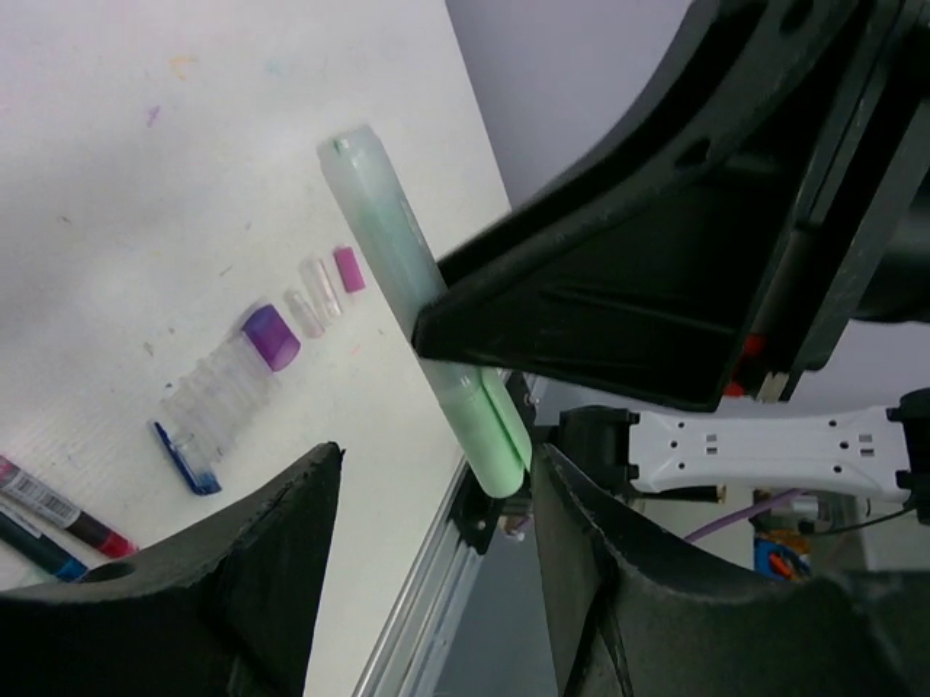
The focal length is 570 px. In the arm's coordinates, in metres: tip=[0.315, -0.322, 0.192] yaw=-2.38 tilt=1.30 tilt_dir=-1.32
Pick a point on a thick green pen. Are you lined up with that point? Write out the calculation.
Thick green pen: at (475, 402)
Spot straight below the gripper: (73, 443)
Gap right in the image ≈ 0.010 m
Gap up in the image ≈ 0.012 m
Image right, in the arm's axes = (cos(yaw), sin(yaw)) = (cos(-2.38), sin(-2.38)) = (-0.724, -0.690)
Image up, in the arm's axes = (-sin(yaw), cos(yaw)) = (0.690, -0.724)
Move = gap right * image right + gap up * image up = 0.010 * (-0.724, -0.690) + 0.012 * (0.690, -0.724) = (0.001, -0.016) m
New position = tip + move = (0.315, -0.322) + (0.001, -0.016) = (0.316, -0.338) m
Length of the move = sqrt(0.001^2 + (-0.016)^2) = 0.016 m
Lined up (within 0.02 m)? 0.016 < 0.02, so yes
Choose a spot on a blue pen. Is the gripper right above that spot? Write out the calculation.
Blue pen: at (63, 567)
Spot straight below the gripper: (73, 443)
Gap right in the image ≈ -0.002 m
Gap up in the image ≈ -0.048 m
Image right, in the arm's axes = (cos(yaw), sin(yaw)) = (cos(-2.38), sin(-2.38)) = (-0.724, -0.690)
Image up, in the arm's axes = (-sin(yaw), cos(yaw)) = (0.690, -0.724)
Move = gap right * image right + gap up * image up = -0.002 * (-0.724, -0.690) + (-0.048) * (0.690, -0.724) = (-0.032, 0.036) m
New position = tip + move = (0.315, -0.322) + (-0.032, 0.036) = (0.283, -0.286) m
Length of the move = sqrt((-0.032)^2 + 0.036^2) = 0.048 m
Lined up (within 0.02 m)? 0.048 >= 0.02, so no
